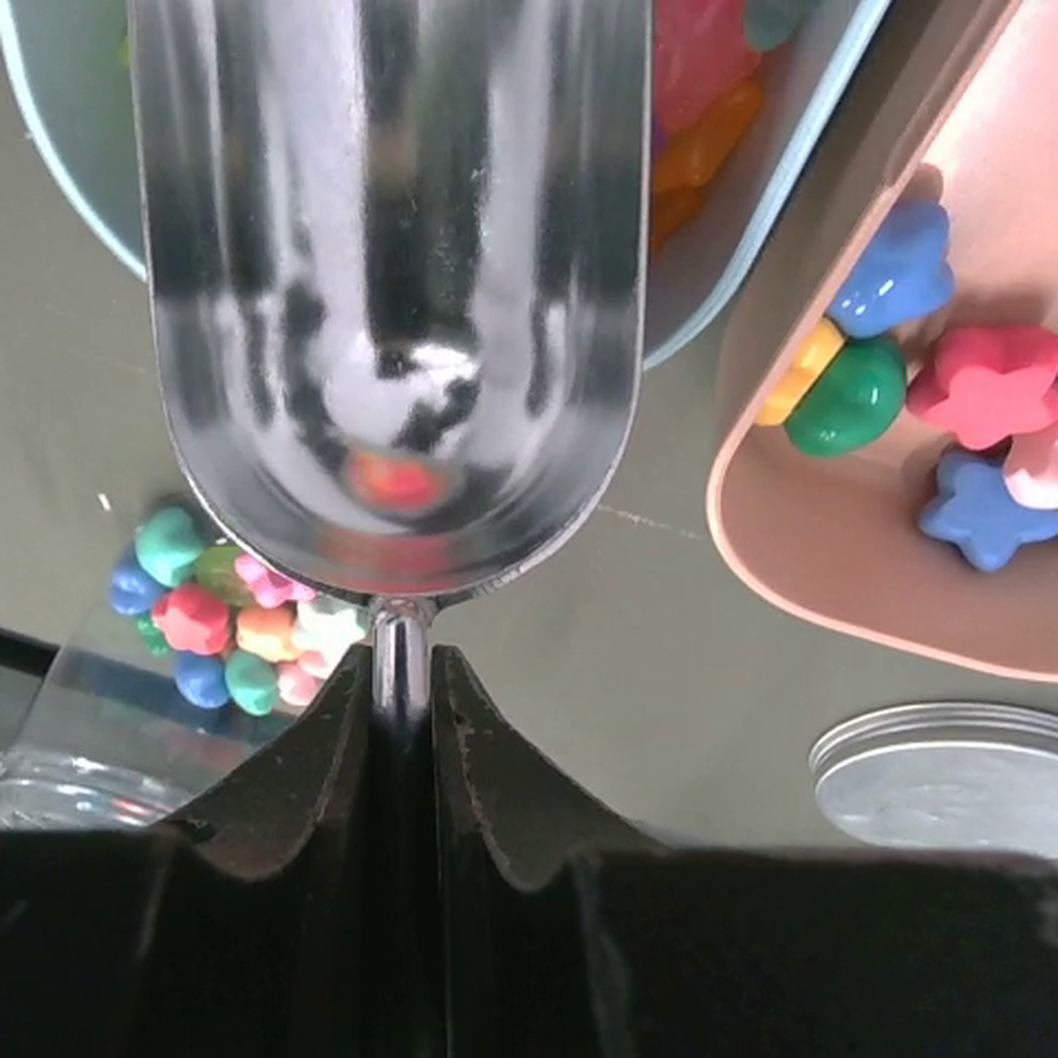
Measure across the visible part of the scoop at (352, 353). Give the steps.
Physical span ≈ 6.6 cm
Opposite edges: (157, 353), (638, 353)
Span in the image = 638 - 157 = 481 px
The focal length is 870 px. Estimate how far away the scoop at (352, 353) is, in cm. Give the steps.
Distance = focal length · physical span / span in the image = 870 · 6.6 / 481 = 11.9 cm
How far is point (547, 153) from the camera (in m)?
0.11
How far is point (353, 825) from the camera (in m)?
0.07
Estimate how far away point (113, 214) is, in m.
0.13
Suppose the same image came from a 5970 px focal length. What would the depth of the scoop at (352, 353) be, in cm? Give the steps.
Distance = focal length · physical span / span in the image = 5970 · 6.6 / 481 = 81.9 cm
